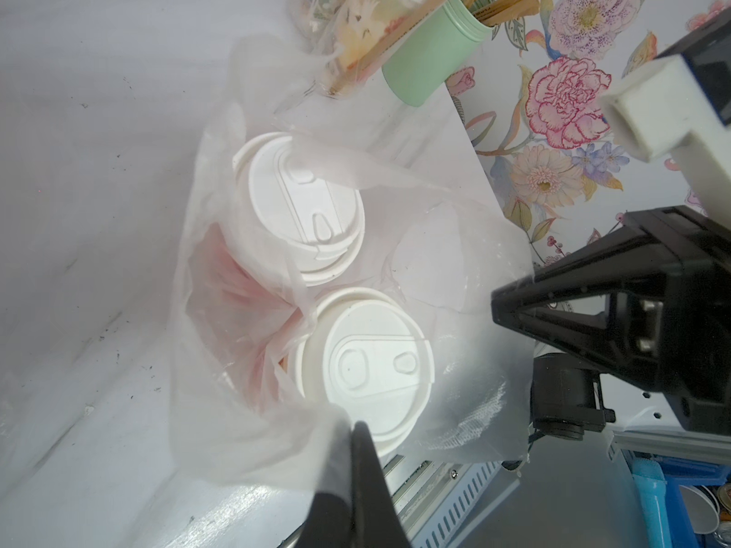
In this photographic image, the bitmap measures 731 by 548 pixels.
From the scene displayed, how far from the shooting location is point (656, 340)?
0.139 metres

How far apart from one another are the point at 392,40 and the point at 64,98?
0.346m

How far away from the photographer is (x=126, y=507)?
0.749 feet

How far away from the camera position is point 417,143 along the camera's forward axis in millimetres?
537

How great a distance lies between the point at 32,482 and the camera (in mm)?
205

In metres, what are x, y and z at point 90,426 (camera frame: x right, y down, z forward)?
(-0.210, 0.109, 0.227)

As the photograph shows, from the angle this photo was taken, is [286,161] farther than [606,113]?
Yes

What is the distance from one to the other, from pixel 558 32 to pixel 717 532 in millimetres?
903

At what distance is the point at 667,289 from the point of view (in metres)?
0.132

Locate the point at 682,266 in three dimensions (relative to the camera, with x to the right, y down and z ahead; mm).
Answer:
(131, -3, 132)

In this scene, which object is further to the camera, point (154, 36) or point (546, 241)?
point (546, 241)

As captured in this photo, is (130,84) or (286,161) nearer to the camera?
(286,161)

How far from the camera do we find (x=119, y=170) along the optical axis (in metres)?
0.277

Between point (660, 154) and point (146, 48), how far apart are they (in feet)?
1.455

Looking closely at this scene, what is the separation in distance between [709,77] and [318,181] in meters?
0.157

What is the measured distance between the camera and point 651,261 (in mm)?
140

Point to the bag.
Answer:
[227, 428]

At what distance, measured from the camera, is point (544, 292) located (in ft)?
0.537
